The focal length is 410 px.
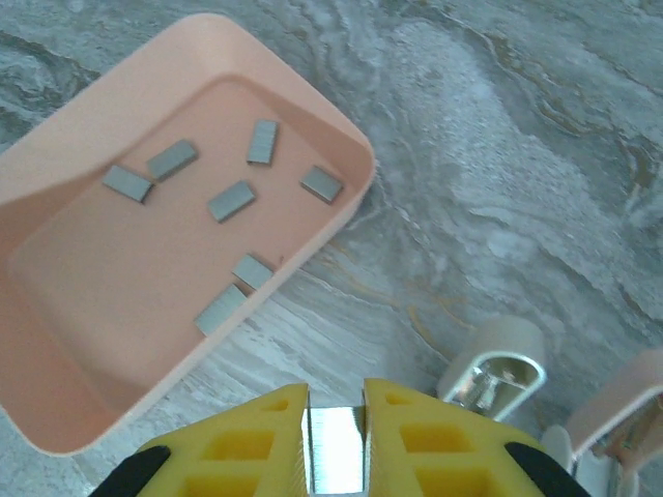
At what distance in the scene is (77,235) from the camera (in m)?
0.218

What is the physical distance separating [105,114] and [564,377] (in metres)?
0.261

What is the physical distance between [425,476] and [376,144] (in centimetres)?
19.1

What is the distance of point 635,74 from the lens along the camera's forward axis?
22.9 cm

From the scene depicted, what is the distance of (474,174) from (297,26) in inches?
5.60

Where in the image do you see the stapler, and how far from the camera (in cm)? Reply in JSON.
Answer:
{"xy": [494, 375], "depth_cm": 13.0}

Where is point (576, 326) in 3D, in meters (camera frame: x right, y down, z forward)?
(0.118, 0.038, 0.194)

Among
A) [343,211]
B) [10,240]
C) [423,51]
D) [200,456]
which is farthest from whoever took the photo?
[423,51]

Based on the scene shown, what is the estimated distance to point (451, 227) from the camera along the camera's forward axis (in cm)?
21.0

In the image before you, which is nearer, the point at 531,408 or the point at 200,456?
the point at 200,456

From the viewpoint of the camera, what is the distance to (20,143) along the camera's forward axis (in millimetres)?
184

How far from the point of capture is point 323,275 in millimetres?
207

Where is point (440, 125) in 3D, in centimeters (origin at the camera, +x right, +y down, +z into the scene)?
(6.1, -6.9, 22.6)

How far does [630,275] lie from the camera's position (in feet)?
0.653

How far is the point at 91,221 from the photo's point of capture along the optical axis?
0.220 m

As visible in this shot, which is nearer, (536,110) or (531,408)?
(531,408)

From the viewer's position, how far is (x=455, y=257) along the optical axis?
20.6 centimetres

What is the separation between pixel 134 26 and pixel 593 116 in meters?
0.282

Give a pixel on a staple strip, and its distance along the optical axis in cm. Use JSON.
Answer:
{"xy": [334, 458], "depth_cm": 7.9}
